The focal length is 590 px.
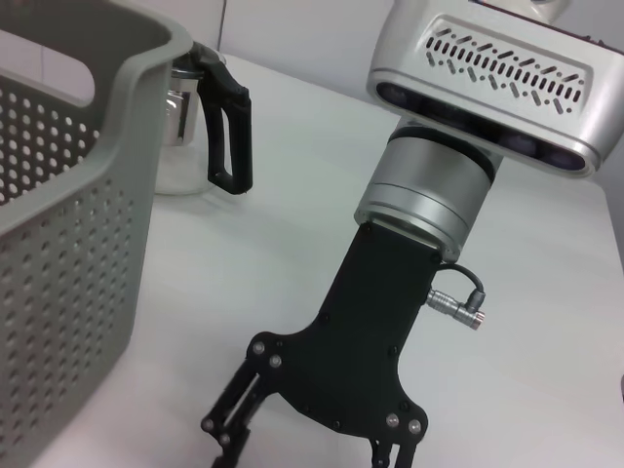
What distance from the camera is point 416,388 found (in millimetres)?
400

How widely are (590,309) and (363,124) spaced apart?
0.380 m

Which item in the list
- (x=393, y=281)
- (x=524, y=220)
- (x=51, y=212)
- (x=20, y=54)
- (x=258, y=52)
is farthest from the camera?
(x=258, y=52)

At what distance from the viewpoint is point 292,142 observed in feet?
2.255

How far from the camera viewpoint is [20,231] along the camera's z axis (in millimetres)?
208

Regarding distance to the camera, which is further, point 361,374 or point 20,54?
point 20,54

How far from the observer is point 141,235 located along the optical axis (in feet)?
1.015

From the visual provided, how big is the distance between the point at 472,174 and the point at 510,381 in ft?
0.754

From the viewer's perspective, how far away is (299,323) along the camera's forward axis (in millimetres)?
427

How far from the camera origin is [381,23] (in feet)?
2.708

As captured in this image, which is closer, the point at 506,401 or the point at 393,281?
the point at 393,281

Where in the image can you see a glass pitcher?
(200, 128)

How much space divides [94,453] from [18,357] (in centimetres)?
9.4

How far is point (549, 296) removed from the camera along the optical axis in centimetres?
53.4

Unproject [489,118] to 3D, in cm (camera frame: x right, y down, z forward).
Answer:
(6.4, -4.2, 20.8)

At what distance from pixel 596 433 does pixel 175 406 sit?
27.8 cm

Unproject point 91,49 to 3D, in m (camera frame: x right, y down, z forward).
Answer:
(-0.113, -0.100, 0.316)

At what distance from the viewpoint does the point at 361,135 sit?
0.756 metres
